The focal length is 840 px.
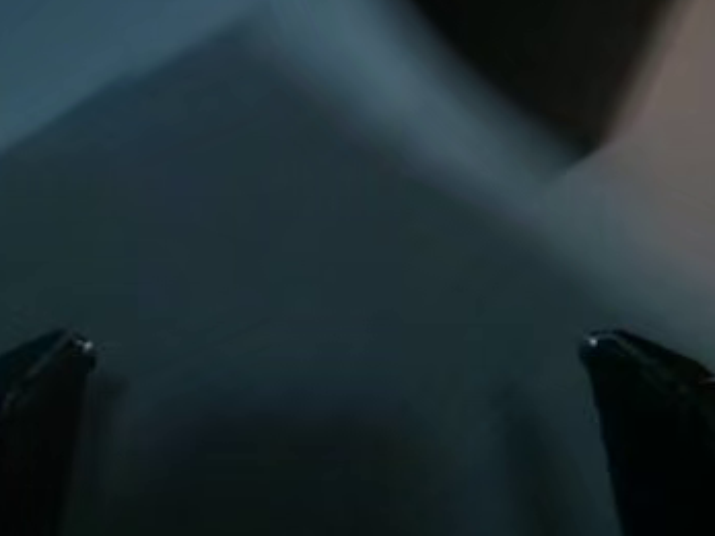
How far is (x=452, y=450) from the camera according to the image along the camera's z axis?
13.7 cm

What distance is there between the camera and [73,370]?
10.1 cm

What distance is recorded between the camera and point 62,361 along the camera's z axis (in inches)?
3.85

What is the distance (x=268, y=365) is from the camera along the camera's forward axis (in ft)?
0.48

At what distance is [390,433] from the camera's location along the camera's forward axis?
13.9cm

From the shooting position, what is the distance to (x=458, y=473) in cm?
13.4

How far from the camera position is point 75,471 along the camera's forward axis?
0.10 metres

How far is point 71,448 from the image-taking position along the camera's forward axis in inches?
3.94
